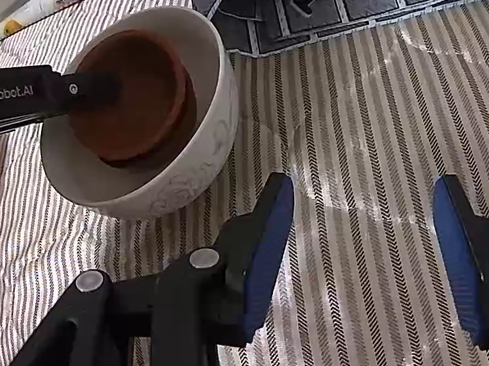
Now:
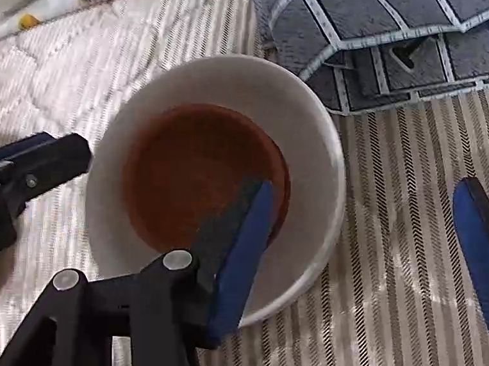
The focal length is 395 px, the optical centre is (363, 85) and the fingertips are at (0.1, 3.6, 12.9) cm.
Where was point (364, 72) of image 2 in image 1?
[270, 21]
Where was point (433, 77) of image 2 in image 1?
[329, 19]
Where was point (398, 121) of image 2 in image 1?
[298, 58]
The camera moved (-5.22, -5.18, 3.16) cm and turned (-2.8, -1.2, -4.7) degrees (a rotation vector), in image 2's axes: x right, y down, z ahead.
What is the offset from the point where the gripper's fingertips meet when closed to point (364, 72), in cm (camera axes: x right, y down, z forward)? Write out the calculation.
In image 1: (270, 21)
Lens distortion: small
With the camera's turn undone = (270, 21) rotated by (2.8, 1.2, 4.7) degrees = (284, -6)
Shift in x = 284 - 364 = -80 px
Pixels from centre = 284 - 363 = -79 px
Depth = (focal length × move right - pixels from centre × move ahead) / shift = (395 × (-5.22) - (-79) × 3.16) / (-80) = (-2061.9 - (-249.64)) / (-80) = -1812.26 / (-80) = 22.7 cm
Right of the camera = (x - centre x) × depth / focal length = (364 - 363) × 22.7 / 395 = 0.1 cm
Down from the camera = (y - centre y) × depth / focal length = (72 - 85) × 22.7 / 395 = -0.7 cm
Offset = (right, down, depth) - fingertips = (0.1, -0.7, 22.7) - (0.1, 3.6, 12.9) = (0.0, -4.3, 9.8) cm
Would the fingertips close on that exact spot? no
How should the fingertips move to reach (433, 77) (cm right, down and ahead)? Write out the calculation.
In image 1: (329, 19)
Lens distortion: small
With the camera's turn undone = (329, 19) rotated by (2.8, 1.2, 4.7) degrees = (343, -3)
Shift in x = 343 - 433 = -90 px
Pixels from centre = 343 - 363 = -20 px
Depth = (focal length × move right - pixels from centre × move ahead) / shift = (395 × (-5.22) - (-20) × 3.16) / (-90) = (-2061.9 - (-63.2)) / (-90) = -1998.7 / (-90) = 22.2 cm
Right of the camera = (x - centre x) × depth / focal length = (433 - 363) × 22.2 / 395 = 3.9 cm
Down from the camera = (y - centre y) × depth / focal length = (77 - 85) × 22.2 / 395 = -0.4 cm
Offset = (right, down, depth) - fingertips = (3.9, -0.4, 22.2) - (0.1, 3.6, 12.9) = (3.8, -4.0, 9.3) cm
Would the fingertips close on that exact spot? no
